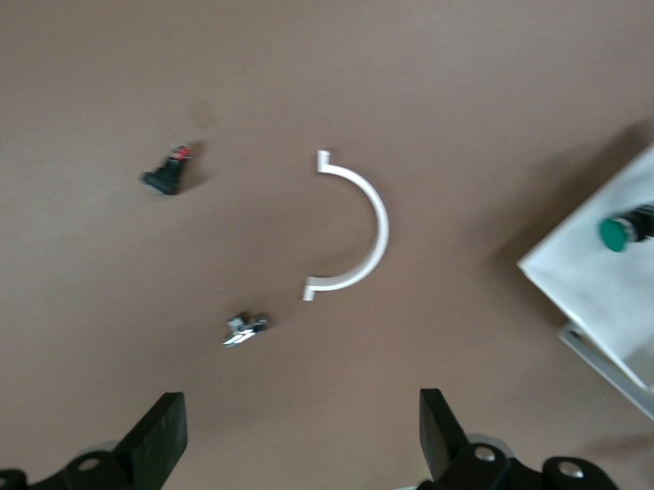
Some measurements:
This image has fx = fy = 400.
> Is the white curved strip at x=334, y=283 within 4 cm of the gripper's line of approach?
yep
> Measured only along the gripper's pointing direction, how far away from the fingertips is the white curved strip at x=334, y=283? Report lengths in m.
0.358 m
